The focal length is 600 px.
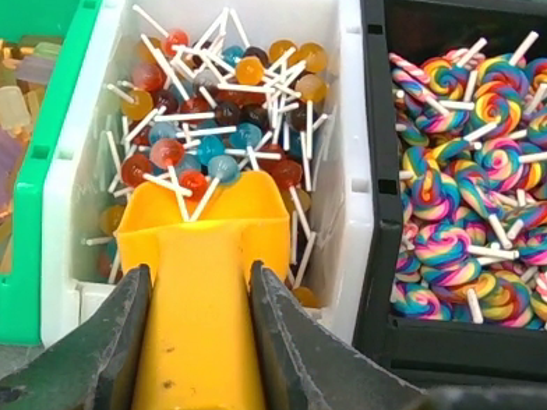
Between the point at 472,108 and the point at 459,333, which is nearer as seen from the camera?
the point at 459,333

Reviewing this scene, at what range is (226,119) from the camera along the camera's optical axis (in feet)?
0.955

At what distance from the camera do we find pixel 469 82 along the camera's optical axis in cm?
30.9

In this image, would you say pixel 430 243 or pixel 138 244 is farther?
pixel 430 243

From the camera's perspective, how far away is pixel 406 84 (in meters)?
0.298

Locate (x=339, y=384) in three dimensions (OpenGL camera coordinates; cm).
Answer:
(0.9, -2.4, -8.1)

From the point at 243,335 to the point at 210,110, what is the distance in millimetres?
190

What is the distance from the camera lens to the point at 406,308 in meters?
0.259

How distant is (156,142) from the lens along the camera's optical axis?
268 millimetres

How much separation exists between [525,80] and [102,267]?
8.64 inches

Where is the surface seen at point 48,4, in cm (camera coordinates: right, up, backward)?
(-11.5, 10.2, -29.7)

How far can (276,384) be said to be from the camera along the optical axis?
9.5 cm

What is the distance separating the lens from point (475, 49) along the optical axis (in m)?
0.309

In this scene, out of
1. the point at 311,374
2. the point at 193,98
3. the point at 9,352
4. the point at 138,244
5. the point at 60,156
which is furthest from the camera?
the point at 193,98

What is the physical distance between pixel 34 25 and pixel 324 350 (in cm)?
27.6

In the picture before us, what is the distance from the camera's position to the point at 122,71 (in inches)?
10.73

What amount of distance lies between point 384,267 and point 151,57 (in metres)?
0.158

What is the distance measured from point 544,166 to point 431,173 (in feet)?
0.203

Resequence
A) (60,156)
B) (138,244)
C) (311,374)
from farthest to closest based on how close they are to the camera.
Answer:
1. (60,156)
2. (138,244)
3. (311,374)

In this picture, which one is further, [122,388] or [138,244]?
[138,244]

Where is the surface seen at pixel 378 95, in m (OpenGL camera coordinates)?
(0.043, 0.045, -0.255)

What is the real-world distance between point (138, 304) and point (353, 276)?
0.401 feet

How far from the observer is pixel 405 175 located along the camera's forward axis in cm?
26.5
